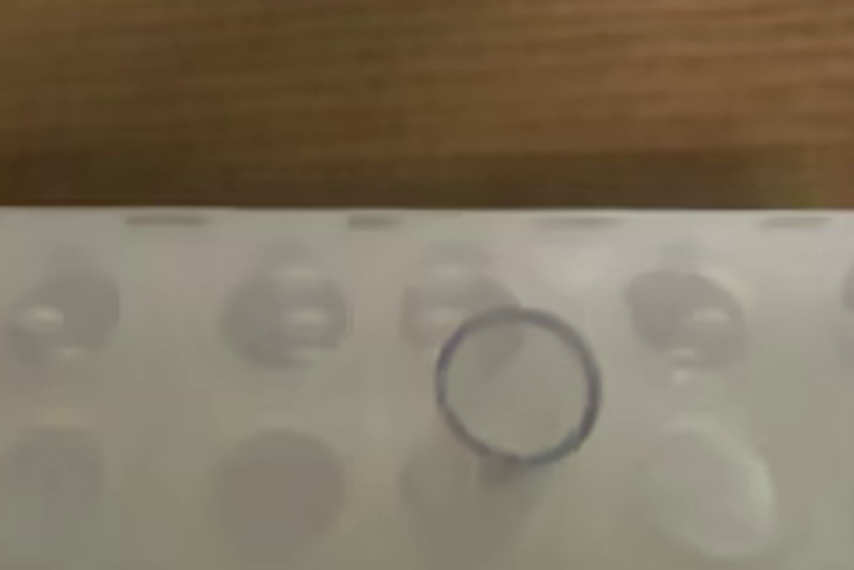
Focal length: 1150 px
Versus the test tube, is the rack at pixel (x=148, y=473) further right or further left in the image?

left

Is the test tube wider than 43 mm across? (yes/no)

no

